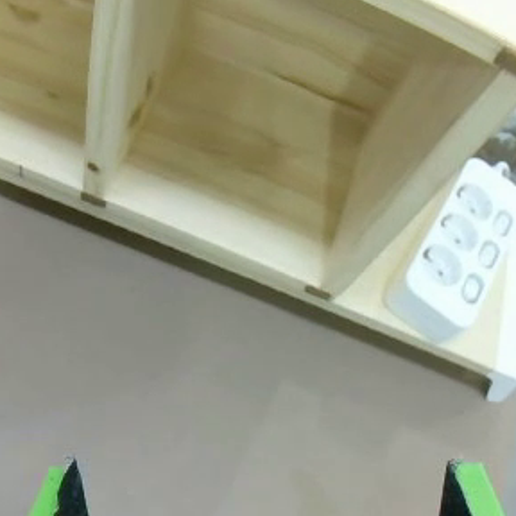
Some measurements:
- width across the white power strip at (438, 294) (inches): 2.7
